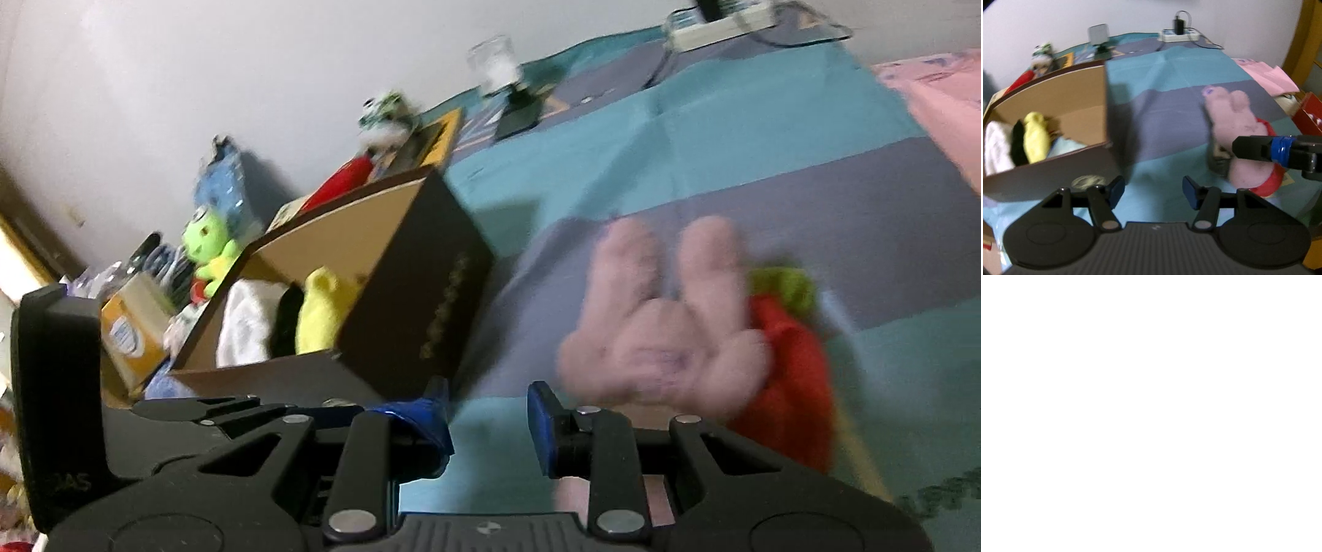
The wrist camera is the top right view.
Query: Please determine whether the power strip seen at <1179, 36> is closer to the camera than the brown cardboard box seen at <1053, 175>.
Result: no
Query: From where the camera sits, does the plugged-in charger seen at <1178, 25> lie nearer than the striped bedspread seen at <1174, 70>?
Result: no
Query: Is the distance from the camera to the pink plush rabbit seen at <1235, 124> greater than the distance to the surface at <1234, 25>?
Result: no
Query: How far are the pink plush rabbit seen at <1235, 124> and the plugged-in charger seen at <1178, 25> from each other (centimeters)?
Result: 52.8 cm
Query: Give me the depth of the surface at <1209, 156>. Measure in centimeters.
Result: 21.8 cm
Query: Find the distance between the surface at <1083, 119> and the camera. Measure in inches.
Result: 12.1 in
